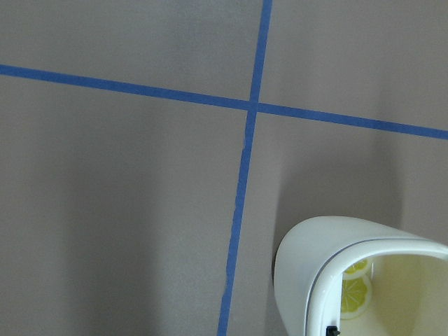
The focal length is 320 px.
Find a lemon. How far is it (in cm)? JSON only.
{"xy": [357, 290], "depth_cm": 35.0}
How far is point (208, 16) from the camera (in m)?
0.340
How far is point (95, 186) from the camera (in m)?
0.337
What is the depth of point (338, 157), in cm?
35.6
